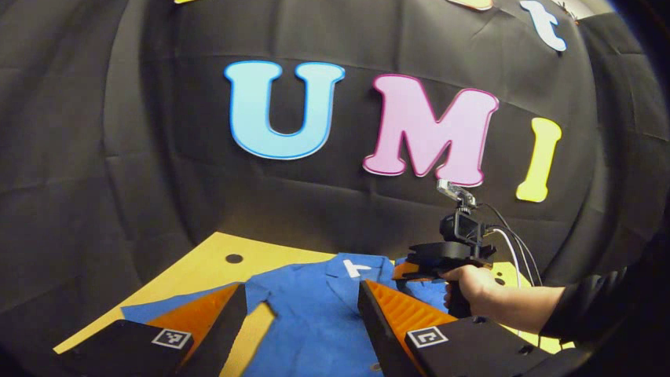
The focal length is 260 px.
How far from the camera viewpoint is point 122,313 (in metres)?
0.301

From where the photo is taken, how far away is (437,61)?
21.91 inches

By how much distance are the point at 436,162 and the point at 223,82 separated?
0.652 meters

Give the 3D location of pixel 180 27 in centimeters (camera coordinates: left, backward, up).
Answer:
(46.6, -51.9, 58.4)

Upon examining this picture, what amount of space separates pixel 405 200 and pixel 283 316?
0.473m

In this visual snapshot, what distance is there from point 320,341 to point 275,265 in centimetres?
32.9

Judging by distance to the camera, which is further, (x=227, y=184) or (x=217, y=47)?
(x=227, y=184)

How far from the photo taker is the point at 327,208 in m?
0.737

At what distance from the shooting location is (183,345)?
62 mm

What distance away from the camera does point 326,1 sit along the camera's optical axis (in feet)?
1.651

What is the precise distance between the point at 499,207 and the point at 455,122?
0.345 m

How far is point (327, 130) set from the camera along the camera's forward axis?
64.9 centimetres

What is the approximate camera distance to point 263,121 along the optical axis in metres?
0.645

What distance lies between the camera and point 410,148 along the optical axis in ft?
2.112

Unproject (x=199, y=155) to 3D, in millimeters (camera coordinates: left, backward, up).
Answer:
(420, -696, 115)

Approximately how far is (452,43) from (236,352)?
0.944m

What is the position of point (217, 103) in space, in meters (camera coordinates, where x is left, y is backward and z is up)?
(0.333, -0.629, 0.282)

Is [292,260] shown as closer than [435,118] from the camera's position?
No

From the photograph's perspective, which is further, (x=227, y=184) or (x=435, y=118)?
(x=227, y=184)

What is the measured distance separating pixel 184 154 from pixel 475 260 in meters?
0.827

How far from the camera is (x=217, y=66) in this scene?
0.584 meters
